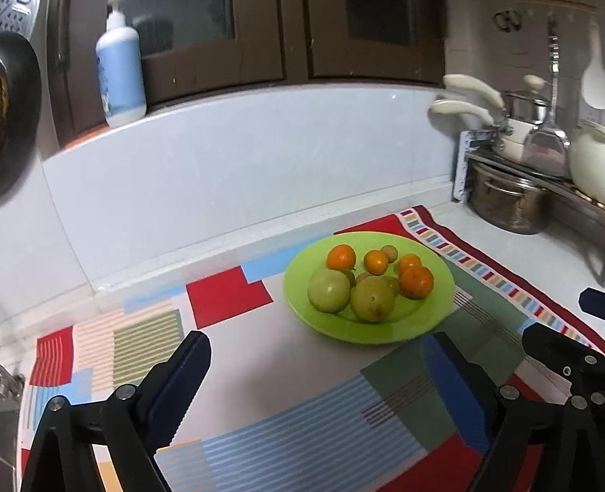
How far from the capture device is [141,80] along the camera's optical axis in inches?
10.69

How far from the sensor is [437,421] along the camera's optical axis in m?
0.194

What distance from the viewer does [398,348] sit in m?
0.272

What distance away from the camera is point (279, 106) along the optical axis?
1.142 feet

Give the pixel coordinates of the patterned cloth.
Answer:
(275, 426)

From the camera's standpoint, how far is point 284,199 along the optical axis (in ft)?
1.372

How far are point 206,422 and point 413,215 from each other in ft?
1.506

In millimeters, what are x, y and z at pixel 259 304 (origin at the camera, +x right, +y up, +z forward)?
(-56, -75, 353)

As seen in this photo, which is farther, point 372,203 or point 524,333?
point 372,203

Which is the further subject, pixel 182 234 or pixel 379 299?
pixel 182 234

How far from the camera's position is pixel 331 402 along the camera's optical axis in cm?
22.9

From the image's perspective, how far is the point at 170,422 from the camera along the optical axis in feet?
0.234

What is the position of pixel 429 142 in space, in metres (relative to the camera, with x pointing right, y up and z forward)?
(0.249, 0.209, 0.494)

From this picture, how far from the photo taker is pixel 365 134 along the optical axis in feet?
1.401

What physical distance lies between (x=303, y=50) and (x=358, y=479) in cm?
54.9

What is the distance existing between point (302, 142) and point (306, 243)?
0.513ft

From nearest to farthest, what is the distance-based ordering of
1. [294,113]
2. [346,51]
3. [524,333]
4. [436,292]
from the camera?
[524,333], [436,292], [294,113], [346,51]

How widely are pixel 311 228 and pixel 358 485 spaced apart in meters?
0.359
